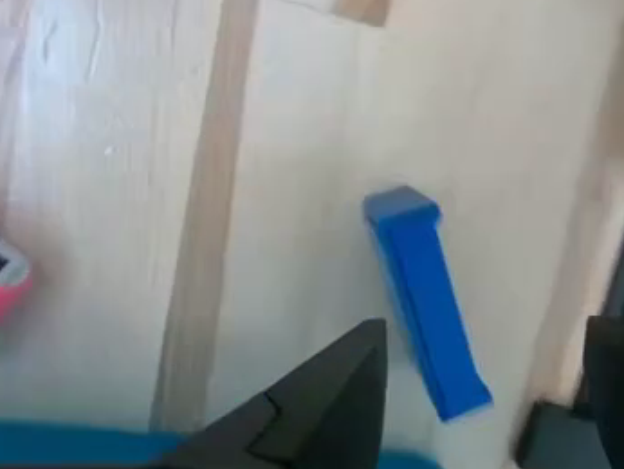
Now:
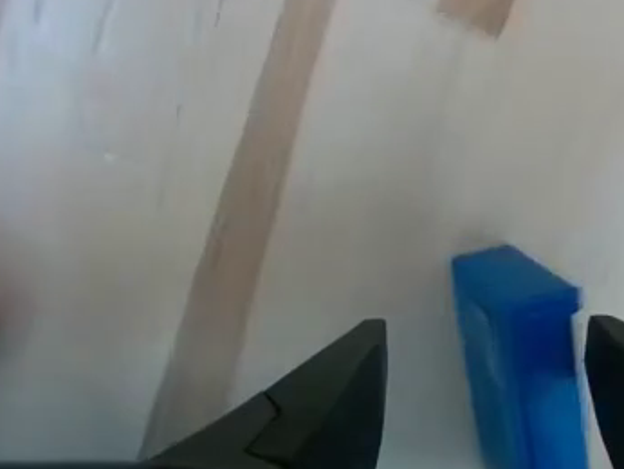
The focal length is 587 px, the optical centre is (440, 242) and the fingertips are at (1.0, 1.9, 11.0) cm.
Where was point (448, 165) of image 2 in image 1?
[359, 129]
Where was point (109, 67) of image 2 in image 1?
[99, 91]
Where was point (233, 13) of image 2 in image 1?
[183, 43]
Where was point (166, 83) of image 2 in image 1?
[141, 98]
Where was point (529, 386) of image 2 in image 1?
[419, 278]
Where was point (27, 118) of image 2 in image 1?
[48, 130]
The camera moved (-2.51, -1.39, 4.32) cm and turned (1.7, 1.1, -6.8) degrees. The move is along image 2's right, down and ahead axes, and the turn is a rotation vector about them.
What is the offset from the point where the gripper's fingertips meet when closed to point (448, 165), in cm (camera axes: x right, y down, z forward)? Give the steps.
Match in image 1: (359, 129)
Lens distortion: small
Corrected for the turn = (359, 129) rotated by (-1.7, -1.1, 6.8) degrees = (361, 137)
Parallax in x = 361 - 448 = -87 px
Pixels from centre = 361 - 440 = -79 px
Depth = (focal length · move right - pixels from centre · move ahead) / parallax = (587 · (-2.51) - (-79) · 4.32) / (-87) = (-1473.37 - (-341.28)) / (-87) = -1132.09 / (-87) = 13.0 cm
Right of the camera = (x - centre x) · depth / focal length = (448 - 440) · 13.0 / 587 = 0.2 cm
Down from the camera = (y - centre y) · depth / focal length = (165 - 242) · 13.0 / 587 = -1.7 cm
From the fingertips = (right, down, depth) - fingertips = (0.2, -1.7, 13.0) - (1.0, 1.9, 11.0) = (-0.8, -3.6, 2.0) cm
Between the fingers? no
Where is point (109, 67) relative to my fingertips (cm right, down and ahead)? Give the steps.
Match in image 1: (99, 91)
Lens distortion: small
Corrected for the turn = (99, 91) rotated by (-1.7, -1.1, 6.8) degrees = (106, 68)
Parallax in x = 106 - 109 = -3 px, too small to triangulate
Estimated depth ≈ 10.8 cm
Right of the camera = (x - centre x) · depth / focal length = (109 - 440) · 10.8 / 587 = -6.1 cm
Down from the camera = (y - centre y) · depth / focal length = (67 - 242) · 10.8 / 587 = -3.2 cm
From the fingertips = (right, down, depth) - fingertips = (-6.1, -3.2, 10.8) - (1.0, 1.9, 11.0) = (-7.1, -5.1, -0.2) cm
Between the fingers? no
